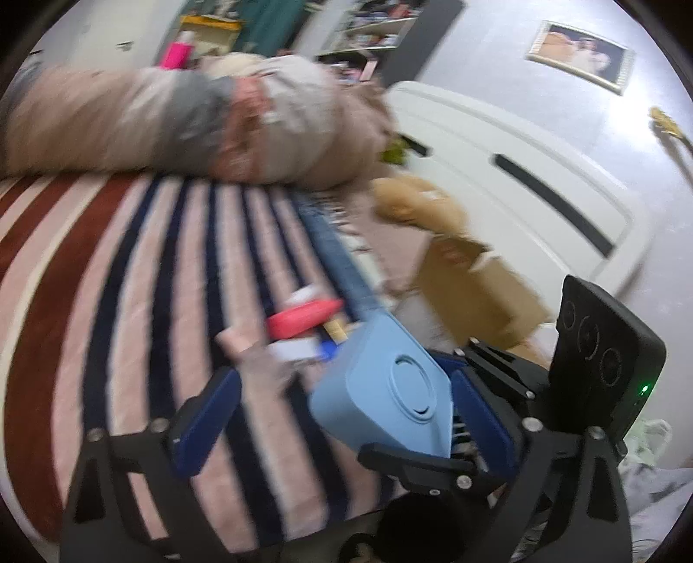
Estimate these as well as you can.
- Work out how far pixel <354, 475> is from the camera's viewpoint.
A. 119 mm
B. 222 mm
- B
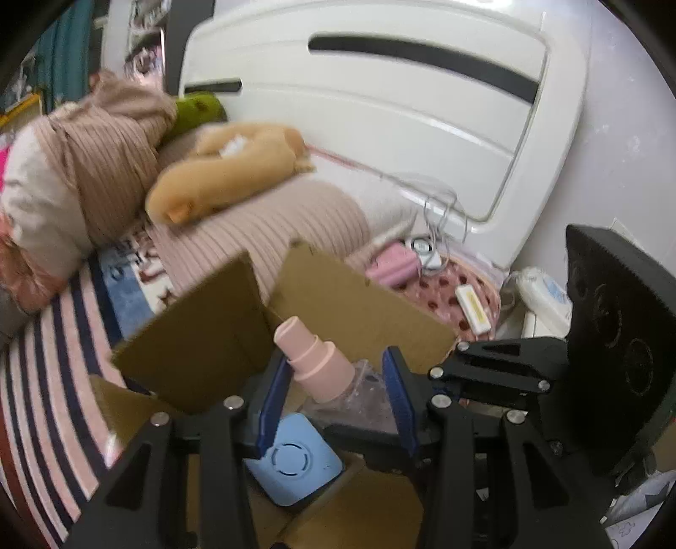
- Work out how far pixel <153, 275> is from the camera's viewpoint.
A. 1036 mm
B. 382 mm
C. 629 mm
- B
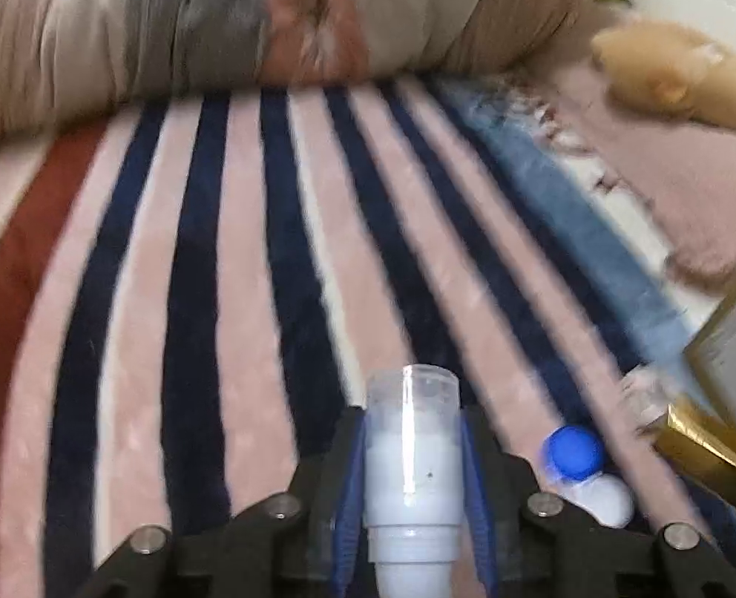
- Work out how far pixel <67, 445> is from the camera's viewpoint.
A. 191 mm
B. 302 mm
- A
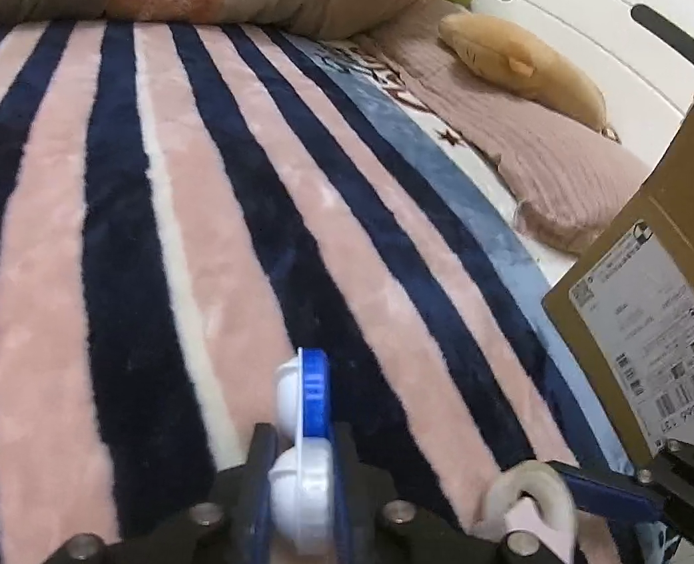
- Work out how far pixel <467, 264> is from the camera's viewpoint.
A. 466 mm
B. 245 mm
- B
